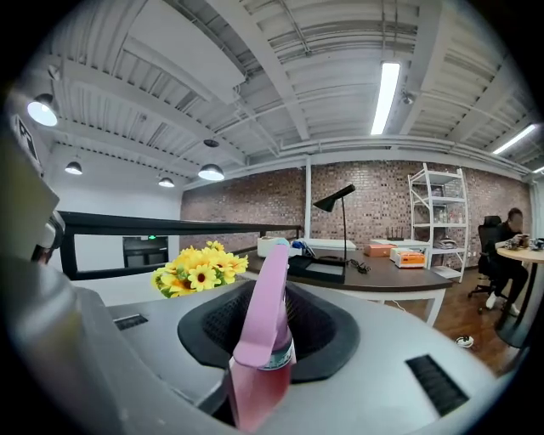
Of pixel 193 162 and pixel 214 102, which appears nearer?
pixel 214 102

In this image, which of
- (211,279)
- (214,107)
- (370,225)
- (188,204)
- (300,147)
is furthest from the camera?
(188,204)

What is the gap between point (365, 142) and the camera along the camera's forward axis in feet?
6.736

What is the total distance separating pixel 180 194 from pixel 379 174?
22.626ft

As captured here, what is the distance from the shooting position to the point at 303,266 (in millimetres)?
652

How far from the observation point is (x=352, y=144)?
2.168 meters

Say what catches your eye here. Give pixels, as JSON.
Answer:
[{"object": "bottle", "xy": [264, 341]}]

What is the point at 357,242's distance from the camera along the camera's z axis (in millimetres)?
2328

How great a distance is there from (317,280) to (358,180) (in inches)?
109.20

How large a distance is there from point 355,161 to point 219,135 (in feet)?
10.785

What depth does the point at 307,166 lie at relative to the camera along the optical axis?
2.845m

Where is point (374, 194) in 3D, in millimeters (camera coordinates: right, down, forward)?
(2131, -442, 2262)

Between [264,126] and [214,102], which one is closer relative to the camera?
[214,102]

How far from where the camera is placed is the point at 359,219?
2.365 meters

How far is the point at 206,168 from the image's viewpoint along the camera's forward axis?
227.5cm

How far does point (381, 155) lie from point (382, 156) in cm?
4.3

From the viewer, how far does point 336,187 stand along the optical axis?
2.654 metres

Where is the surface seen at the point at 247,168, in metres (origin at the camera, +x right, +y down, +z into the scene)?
(-0.726, -1.388, 3.590)
